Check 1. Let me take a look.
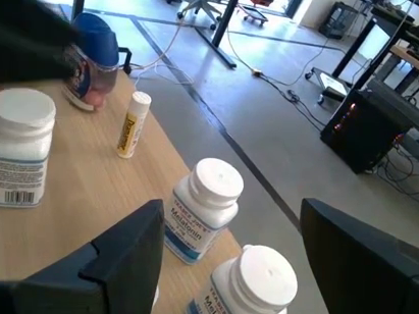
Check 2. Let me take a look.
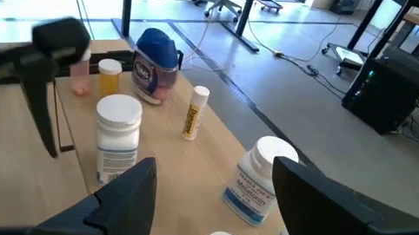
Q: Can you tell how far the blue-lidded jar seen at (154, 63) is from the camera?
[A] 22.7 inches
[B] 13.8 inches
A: B
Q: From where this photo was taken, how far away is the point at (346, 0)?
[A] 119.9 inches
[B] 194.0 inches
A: B
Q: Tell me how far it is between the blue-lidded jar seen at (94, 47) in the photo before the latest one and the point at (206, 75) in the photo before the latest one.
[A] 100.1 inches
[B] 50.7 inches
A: A
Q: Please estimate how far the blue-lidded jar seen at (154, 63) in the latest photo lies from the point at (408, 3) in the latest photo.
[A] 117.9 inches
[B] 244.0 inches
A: A
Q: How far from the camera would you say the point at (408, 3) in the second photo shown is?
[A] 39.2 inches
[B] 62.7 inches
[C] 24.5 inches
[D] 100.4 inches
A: D
